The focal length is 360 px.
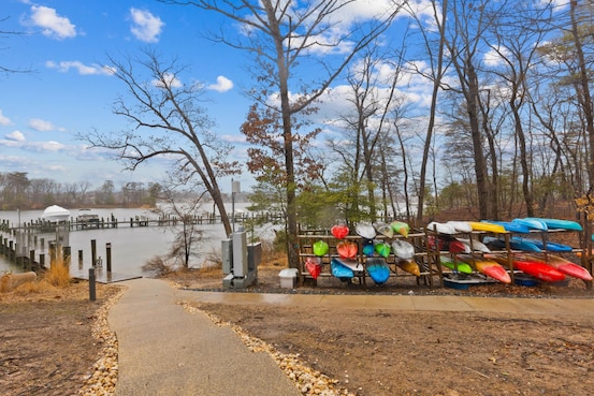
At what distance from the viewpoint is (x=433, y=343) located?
12.1 feet

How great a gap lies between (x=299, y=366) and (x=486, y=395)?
57.7 inches

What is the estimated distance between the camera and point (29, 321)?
478 cm

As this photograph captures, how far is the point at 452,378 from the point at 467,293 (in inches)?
174

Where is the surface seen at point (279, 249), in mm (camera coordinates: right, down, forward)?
(-630, 1883, 12858)

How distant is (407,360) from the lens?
10.7 feet

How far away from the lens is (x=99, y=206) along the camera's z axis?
63.9 metres

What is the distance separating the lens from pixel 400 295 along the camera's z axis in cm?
660

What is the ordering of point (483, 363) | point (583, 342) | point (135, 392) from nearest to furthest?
point (135, 392), point (483, 363), point (583, 342)

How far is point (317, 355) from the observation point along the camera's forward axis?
11.1 ft

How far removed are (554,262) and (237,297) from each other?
6684mm

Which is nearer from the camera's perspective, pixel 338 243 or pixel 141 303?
pixel 141 303

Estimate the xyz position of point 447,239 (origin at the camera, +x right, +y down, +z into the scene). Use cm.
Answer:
(351, 99, 841)

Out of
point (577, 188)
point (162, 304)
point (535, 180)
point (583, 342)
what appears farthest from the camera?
point (535, 180)

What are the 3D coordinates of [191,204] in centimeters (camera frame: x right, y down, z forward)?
(-509, 33, 1703)

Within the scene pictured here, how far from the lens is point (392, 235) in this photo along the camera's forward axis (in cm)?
790

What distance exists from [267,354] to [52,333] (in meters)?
2.82

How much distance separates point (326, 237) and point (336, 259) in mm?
566

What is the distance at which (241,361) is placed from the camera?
327cm

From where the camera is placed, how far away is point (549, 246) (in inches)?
323

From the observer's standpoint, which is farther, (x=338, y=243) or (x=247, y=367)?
(x=338, y=243)

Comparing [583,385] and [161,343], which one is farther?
[161,343]

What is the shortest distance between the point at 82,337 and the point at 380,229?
6.14 metres
